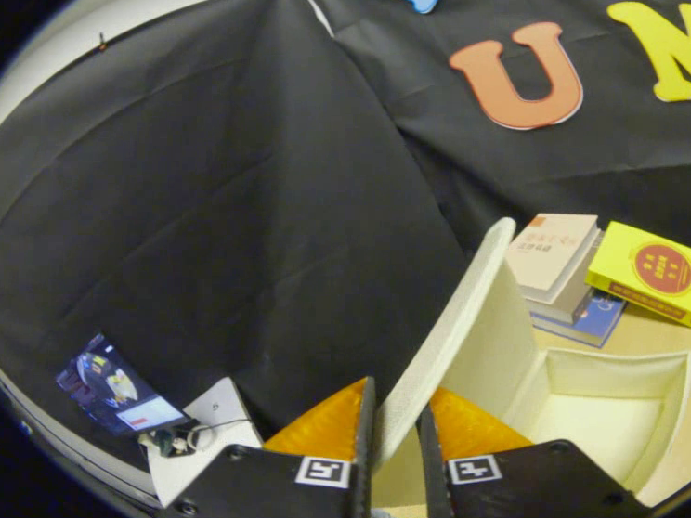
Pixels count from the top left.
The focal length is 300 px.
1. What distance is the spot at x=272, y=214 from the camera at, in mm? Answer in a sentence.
Its depth is about 762 millimeters.
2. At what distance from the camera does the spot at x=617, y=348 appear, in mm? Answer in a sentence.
The spot at x=617, y=348 sits about 325 millimeters away.
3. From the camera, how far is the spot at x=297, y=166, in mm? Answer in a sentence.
Its depth is about 757 millimeters.
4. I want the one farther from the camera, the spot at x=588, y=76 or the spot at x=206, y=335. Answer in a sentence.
The spot at x=206, y=335, it's more distant.
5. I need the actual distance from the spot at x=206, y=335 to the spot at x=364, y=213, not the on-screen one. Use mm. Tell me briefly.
Best guess: 605 millimeters.
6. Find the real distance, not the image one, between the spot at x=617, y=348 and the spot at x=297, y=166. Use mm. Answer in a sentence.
I'd say 861 millimeters.
